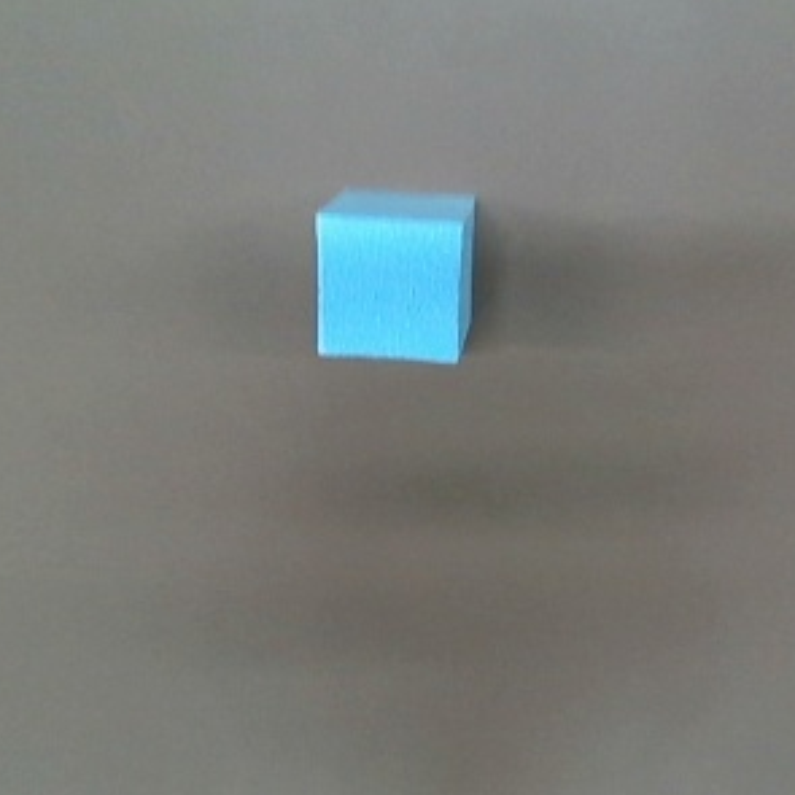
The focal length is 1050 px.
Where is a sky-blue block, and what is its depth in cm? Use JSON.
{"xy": [394, 249], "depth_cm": 40.3}
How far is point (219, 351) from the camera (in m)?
0.50
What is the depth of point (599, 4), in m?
0.43
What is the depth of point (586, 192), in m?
0.47
